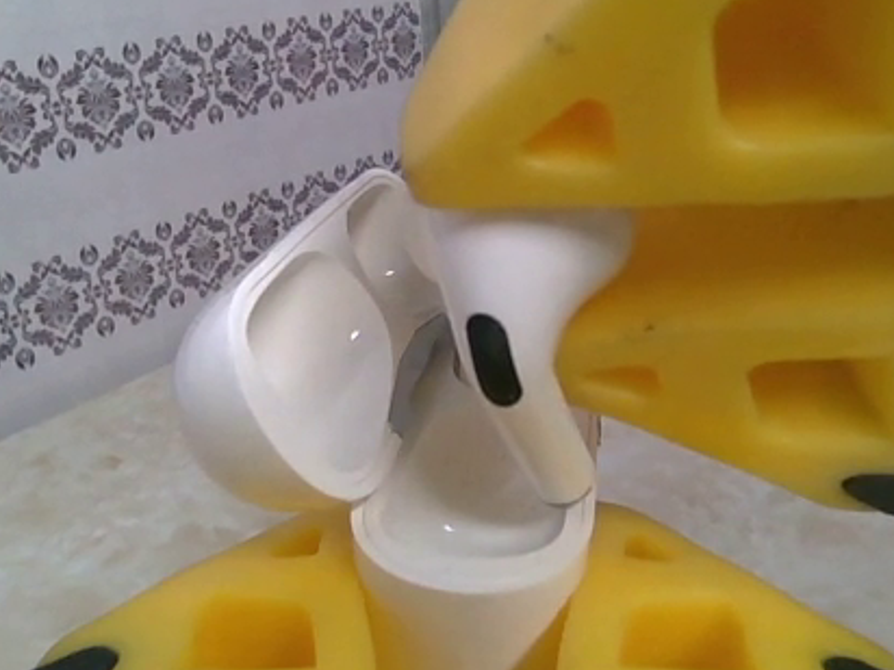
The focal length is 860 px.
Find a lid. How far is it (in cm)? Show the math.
Location: (289, 361)
Edge pixels: (252, 267), (392, 425)
Size in the image = √((392 - 252)² + (425 - 267)²) = 211 px
True size ≈ 2.0 cm
Depth = focal length × true size / size in the image = 860 × 2.0 / 211 = 8.2 cm
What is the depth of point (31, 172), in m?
0.560
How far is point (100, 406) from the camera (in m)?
0.596
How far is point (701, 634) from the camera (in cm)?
7.0
